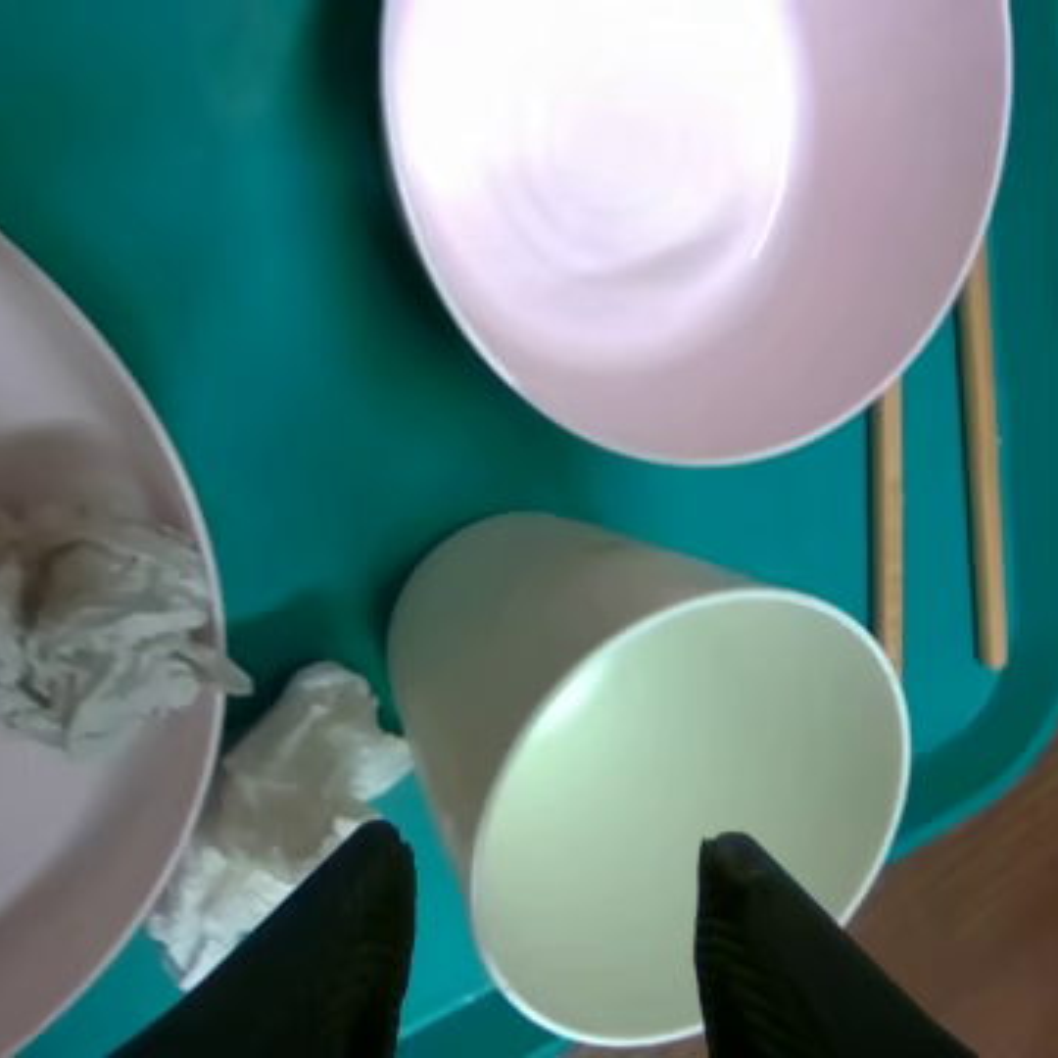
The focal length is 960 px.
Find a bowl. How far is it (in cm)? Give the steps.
Position in the image: (695, 171)
Endpoints: (412, 232), (983, 232)
Span in pixels = 983 - 412 = 571 px
Actual span ~ 10.8 cm
Depth = focal length * actual span / span in pixels = 960 * 10.8 / 571 = 18.2 cm
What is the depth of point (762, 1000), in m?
0.071
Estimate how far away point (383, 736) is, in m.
0.190
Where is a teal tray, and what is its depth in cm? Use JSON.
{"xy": [148, 130], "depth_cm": 16.1}
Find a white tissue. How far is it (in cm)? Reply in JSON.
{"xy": [315, 762], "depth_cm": 17.8}
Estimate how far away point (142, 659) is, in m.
0.151
